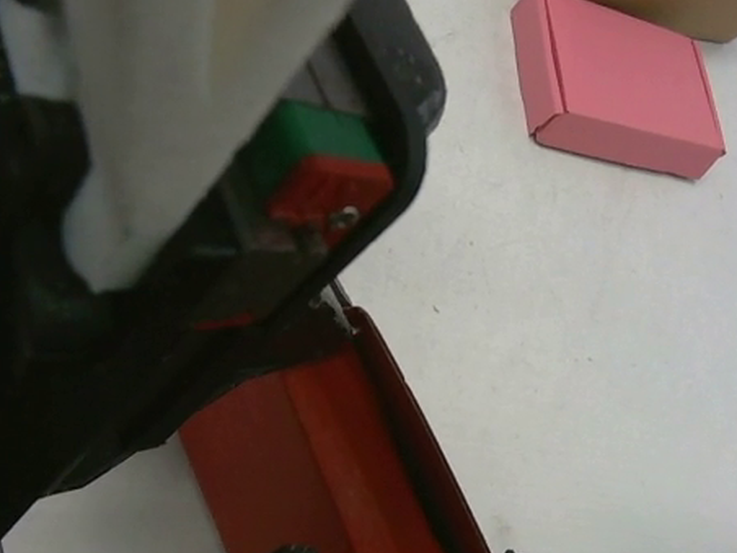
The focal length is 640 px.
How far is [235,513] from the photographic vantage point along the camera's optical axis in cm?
19.1

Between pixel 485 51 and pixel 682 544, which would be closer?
pixel 682 544

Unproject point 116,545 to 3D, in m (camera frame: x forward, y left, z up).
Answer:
(0.200, 0.078, -0.084)

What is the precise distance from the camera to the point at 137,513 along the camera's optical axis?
20.5 cm

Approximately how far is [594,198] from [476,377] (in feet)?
0.41

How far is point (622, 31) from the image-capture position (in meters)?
0.33

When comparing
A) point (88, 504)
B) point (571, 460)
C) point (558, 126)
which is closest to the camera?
point (88, 504)

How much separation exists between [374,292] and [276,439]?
0.11 meters

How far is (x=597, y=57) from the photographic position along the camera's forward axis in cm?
31.8

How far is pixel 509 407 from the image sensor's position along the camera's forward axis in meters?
0.27

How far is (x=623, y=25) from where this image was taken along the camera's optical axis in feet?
1.09

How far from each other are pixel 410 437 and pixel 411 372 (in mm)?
103

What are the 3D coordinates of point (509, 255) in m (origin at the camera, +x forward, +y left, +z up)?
(0.293, -0.065, 0.010)

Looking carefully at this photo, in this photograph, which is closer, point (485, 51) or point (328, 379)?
point (328, 379)

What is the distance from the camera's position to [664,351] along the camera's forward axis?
0.32 meters

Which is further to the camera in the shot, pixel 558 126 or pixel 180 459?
pixel 558 126

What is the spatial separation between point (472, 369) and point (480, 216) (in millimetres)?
72

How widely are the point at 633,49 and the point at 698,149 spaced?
0.06 meters

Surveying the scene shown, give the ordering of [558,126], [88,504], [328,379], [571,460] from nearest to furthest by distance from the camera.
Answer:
[328,379]
[88,504]
[571,460]
[558,126]

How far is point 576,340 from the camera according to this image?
0.966 ft

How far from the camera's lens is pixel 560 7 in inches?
12.41

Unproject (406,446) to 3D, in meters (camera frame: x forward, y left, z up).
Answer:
(0.155, -0.009, -0.041)

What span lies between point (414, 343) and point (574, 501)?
100 mm
